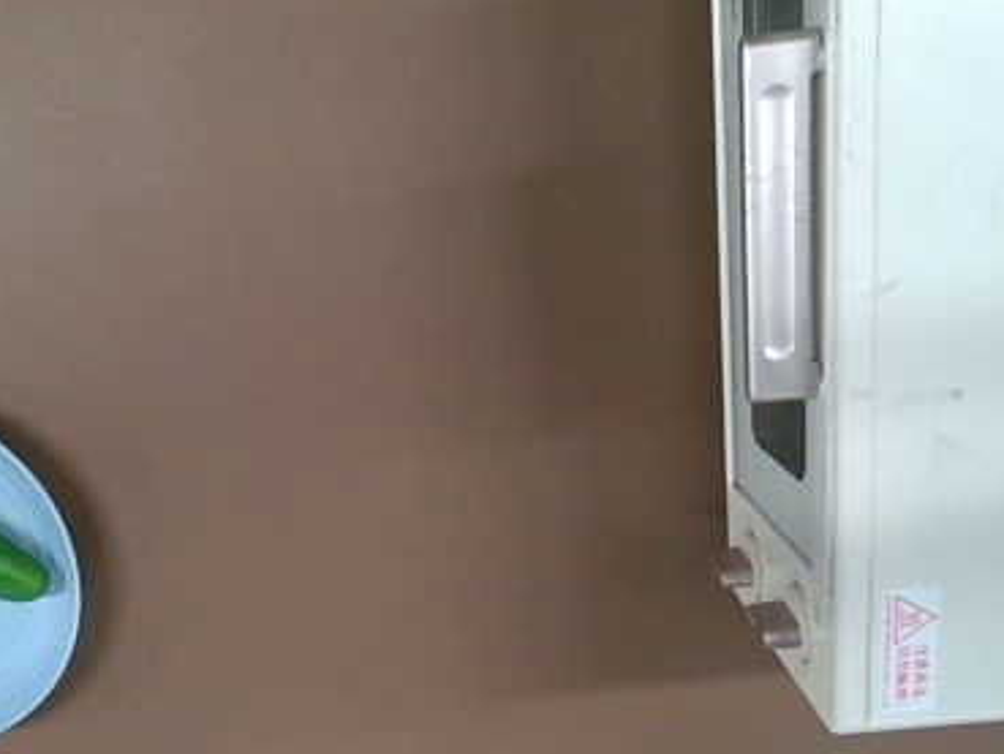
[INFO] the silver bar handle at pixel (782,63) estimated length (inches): 5
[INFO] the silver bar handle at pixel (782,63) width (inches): 1
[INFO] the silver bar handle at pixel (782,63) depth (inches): 15
